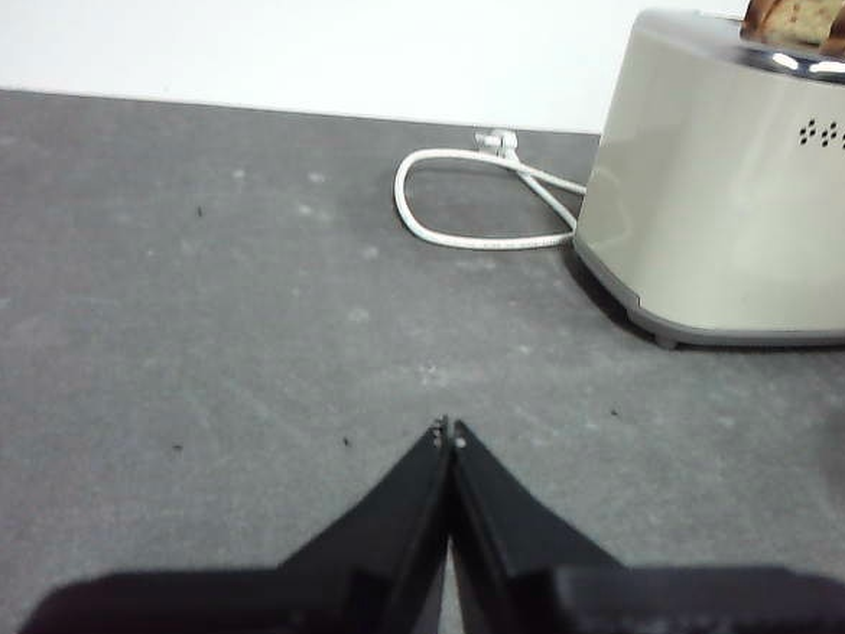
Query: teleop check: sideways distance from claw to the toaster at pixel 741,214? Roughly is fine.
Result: Best guess: 16 centimeters right.
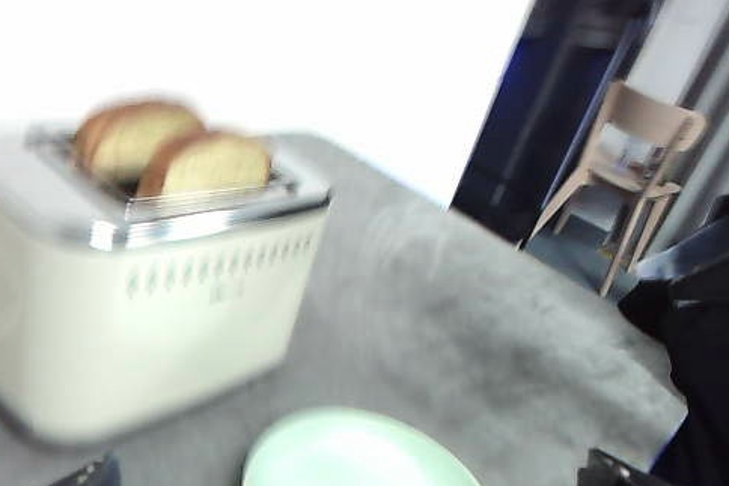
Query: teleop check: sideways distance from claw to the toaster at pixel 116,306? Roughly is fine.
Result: Best guess: 15 centimeters left.
